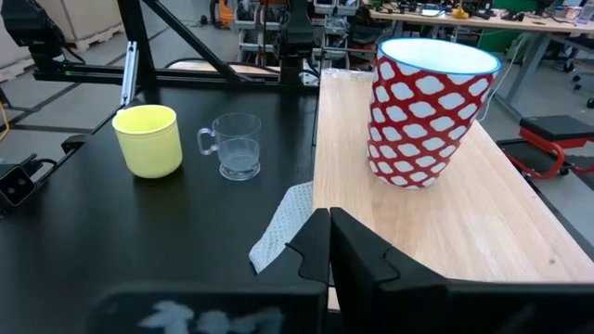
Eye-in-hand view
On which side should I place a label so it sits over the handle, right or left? Left
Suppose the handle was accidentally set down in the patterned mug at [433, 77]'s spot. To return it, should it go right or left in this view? Left
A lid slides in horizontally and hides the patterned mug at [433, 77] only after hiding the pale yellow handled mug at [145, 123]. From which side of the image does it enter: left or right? Left
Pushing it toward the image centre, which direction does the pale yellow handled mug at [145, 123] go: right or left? Right
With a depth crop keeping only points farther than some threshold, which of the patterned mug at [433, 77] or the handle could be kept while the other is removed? The handle
